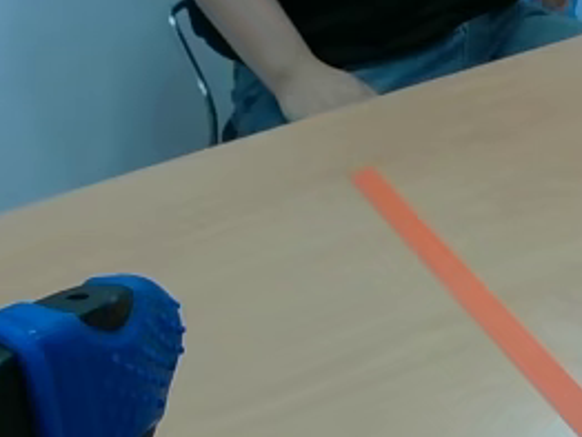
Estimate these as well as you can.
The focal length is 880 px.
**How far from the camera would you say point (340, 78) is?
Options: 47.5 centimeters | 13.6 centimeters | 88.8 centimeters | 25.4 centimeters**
88.8 centimeters

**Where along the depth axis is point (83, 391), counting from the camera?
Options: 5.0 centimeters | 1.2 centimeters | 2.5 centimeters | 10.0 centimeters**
10.0 centimeters

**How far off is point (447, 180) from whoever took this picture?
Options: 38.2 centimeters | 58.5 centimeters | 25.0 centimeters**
58.5 centimeters

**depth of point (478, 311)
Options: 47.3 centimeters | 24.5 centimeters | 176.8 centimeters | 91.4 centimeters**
47.3 centimeters

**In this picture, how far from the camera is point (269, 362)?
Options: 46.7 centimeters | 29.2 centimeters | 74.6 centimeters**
46.7 centimeters

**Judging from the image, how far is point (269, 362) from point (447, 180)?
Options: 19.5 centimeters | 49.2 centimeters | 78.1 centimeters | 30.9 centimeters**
19.5 centimeters

